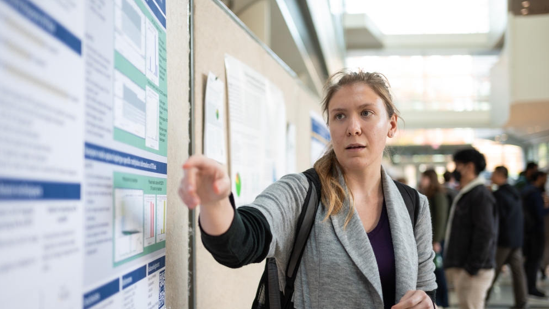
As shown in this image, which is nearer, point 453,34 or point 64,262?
point 64,262

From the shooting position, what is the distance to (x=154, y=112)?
3.66 ft

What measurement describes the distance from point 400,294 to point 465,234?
2.53 m

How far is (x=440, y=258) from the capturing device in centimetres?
577

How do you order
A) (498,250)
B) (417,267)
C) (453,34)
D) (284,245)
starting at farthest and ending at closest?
(453,34) > (498,250) > (417,267) > (284,245)

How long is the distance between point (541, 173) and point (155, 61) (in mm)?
7095

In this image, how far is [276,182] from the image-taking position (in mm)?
1225

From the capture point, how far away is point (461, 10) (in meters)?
13.8

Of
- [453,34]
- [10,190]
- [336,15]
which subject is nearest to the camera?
[10,190]

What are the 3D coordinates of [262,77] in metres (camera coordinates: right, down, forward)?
(-0.07, -0.44, 2.39)

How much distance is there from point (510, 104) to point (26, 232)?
9.23 m

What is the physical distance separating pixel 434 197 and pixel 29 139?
5.42 meters

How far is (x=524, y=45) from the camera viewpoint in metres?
7.98

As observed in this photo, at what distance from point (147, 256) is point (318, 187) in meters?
0.57

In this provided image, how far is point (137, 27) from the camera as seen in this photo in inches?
39.7

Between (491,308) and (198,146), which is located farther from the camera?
(491,308)

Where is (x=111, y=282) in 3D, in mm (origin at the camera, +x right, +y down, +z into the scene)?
(-337, 264, 862)

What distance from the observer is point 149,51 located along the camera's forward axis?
109 centimetres

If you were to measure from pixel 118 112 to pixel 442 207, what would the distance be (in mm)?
5162

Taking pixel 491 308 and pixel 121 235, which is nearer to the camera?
pixel 121 235

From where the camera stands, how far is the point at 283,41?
212 inches

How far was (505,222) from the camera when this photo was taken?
5.02 m

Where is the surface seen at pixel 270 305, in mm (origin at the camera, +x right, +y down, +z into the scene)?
(-11, 471, 1300)
